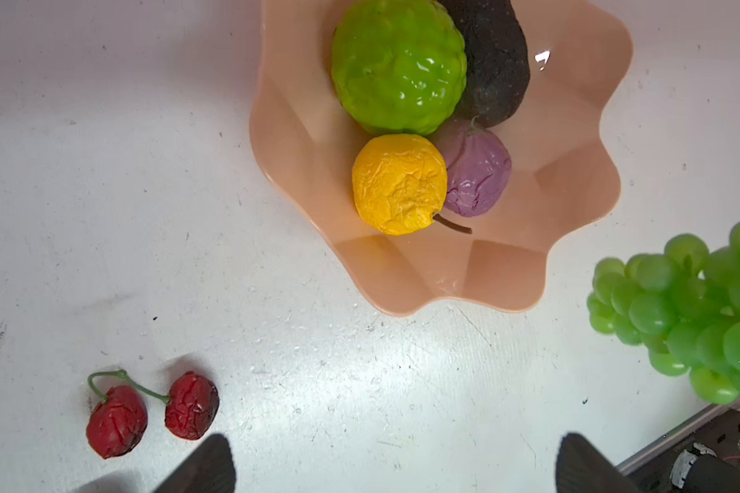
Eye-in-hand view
Hey, can you tell whether the purple fruit @ 474,153 is left or right of the gripper in this picture? -> Right.
Hey, how would you shift the purple fruit @ 474,153 so it ends up where the yellow fruit @ 400,174 is? Use the camera's left/right, up/down and forward/back. -> Left 4.4 cm, then down 1.5 cm, then back 3.0 cm.
Would the fingertips undershoot the level of the bumpy lime-green ball were the gripper moved 40 cm forward along its axis? -> Nope.
On screen, must the purple fruit @ 474,153 move down or up to reach the bumpy lime-green ball? -> Up.
